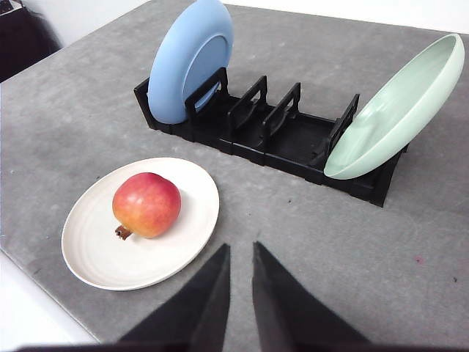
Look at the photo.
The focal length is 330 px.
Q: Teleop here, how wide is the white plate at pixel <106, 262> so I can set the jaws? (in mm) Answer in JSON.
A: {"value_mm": 197}
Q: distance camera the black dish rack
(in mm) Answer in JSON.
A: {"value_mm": 503}
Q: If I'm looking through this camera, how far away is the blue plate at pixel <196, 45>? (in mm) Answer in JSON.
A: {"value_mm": 440}
